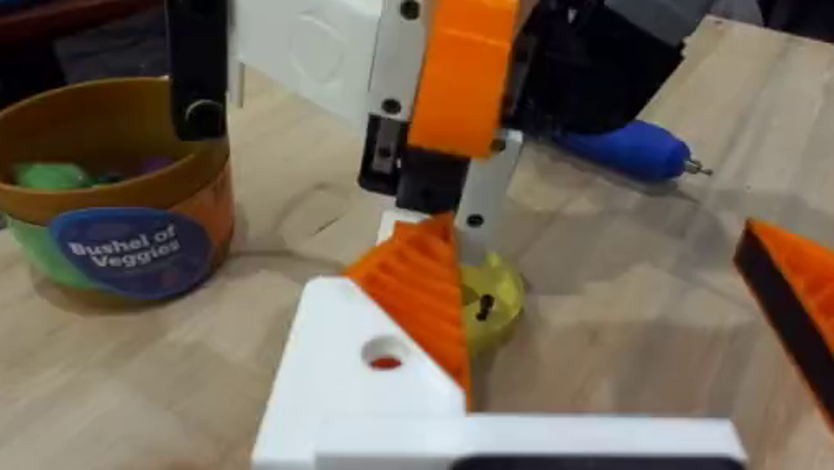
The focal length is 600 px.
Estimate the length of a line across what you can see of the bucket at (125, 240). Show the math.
Physical span: about 16.4 cm
Edge pixels: (57, 90), (186, 291)
Span in the image = sqrt((186 - 57)^2 + (291 - 90)^2) = 239 px
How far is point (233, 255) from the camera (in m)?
0.429
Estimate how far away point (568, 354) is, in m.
0.366
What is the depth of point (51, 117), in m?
0.403
